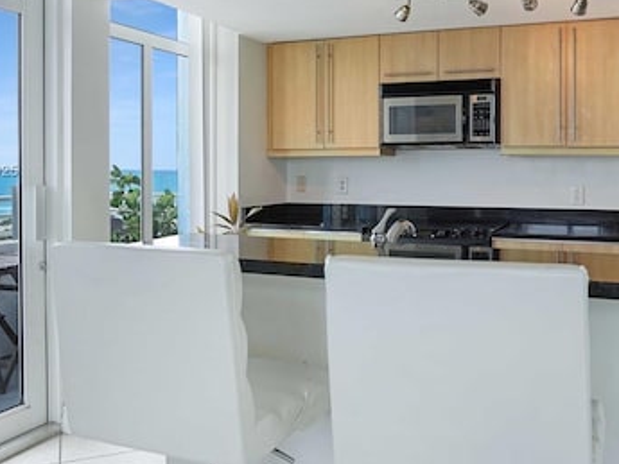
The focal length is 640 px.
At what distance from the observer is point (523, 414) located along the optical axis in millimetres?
1124

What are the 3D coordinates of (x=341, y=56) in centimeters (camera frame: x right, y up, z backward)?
(22, 121, -432)

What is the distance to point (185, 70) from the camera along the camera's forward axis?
417 centimetres

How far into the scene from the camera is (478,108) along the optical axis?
154 inches

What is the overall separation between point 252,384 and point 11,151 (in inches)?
79.5

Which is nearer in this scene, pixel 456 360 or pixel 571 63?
pixel 456 360

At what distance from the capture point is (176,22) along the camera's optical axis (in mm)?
4043

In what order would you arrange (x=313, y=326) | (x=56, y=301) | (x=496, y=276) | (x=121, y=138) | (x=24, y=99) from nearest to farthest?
(x=496, y=276) → (x=56, y=301) → (x=313, y=326) → (x=24, y=99) → (x=121, y=138)

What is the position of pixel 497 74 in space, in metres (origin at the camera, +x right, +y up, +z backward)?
(1.18, 0.99, -3.88)

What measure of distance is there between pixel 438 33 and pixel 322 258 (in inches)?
111

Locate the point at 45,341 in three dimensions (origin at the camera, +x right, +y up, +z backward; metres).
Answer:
(-1.25, -0.51, -3.26)

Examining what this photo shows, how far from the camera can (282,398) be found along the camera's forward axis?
1545mm

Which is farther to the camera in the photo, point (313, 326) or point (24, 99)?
point (24, 99)

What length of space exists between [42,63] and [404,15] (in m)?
1.76

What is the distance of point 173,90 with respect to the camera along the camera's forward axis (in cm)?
407

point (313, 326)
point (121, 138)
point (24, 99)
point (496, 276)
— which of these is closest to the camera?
point (496, 276)

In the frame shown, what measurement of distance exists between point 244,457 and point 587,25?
3325 millimetres

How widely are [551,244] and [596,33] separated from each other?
129cm

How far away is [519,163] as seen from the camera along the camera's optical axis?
4.22 metres

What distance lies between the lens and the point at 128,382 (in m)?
1.48

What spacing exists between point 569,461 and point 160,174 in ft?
10.7

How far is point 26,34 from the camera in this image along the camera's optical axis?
3058 mm

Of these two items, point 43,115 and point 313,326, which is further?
point 43,115
